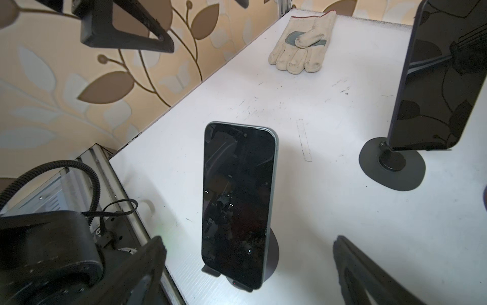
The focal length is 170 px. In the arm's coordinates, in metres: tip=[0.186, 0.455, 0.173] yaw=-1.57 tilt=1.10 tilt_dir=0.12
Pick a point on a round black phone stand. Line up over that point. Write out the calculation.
Round black phone stand: pixel (275, 253)
Spot straight below the gripper: (266, 261)
Error right in the image ≈ 0.003 m
Error up in the image ≈ 0.015 m
Image right, in the arm's axes = (cos(yaw), sin(yaw)) = (cos(-1.57), sin(-1.57)) = (0.001, -1.000)
Image up, in the arm's axes = (-sin(yaw), cos(yaw)) = (1.000, 0.001)
Move = error right * image right + error up * image up = 0.003 * (0.001, -1.000) + 0.015 * (1.000, 0.001) = (0.015, -0.003) m
Goal = tip + move = (0.186, 0.455) + (0.015, -0.003) = (0.201, 0.452) m
Distance to move = sqrt(0.015^2 + (-0.003)^2) = 0.015 m
Lined up to begin with (within 0.02 m)? 0.015 < 0.02, so yes
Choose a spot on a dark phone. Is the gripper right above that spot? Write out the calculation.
Dark phone: pixel (237, 201)
Spot straight below the gripper: (266, 261)
Error right in the image ≈ -0.021 m
Error up in the image ≈ 0.042 m
Image right, in the arm's axes = (cos(yaw), sin(yaw)) = (cos(-1.57), sin(-1.57)) = (0.001, -1.000)
Image up, in the arm's axes = (-sin(yaw), cos(yaw)) = (1.000, 0.001)
Move = error right * image right + error up * image up = -0.021 * (0.001, -1.000) + 0.042 * (1.000, 0.001) = (0.042, 0.021) m
Goal = tip + move = (0.186, 0.455) + (0.042, 0.021) = (0.228, 0.476) m
Distance to move = sqrt(0.042^2 + 0.021^2) = 0.047 m
Lined up (within 0.02 m)? 0.047 >= 0.02, so no
